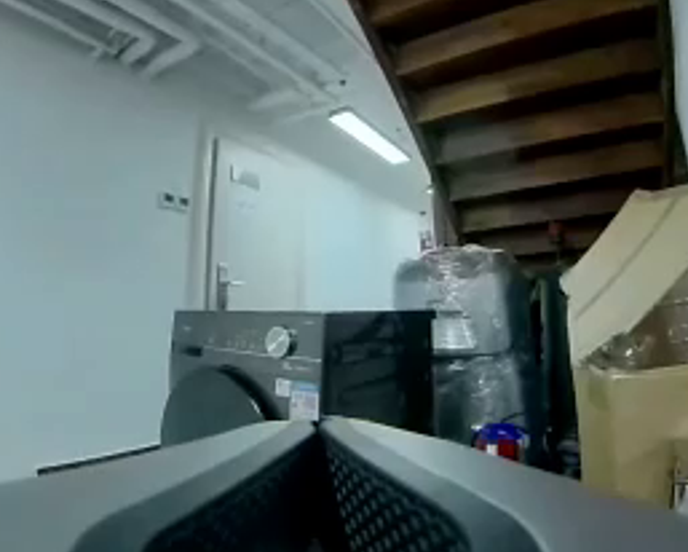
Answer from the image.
depth to pixel (402, 33) ... 1.60 metres
closest between pixel (333, 68) and pixel (662, 341) ... Pixel (662, 341)
closer: pixel (504, 381) or pixel (611, 338) ... Pixel (611, 338)
pixel (36, 430) depth from viewpoint ... 1.52 metres
d(pixel (36, 430), pixel (333, 68)) ... 2.48 metres
direct distance pixel (504, 381)–pixel (402, 33) ... 1.50 metres
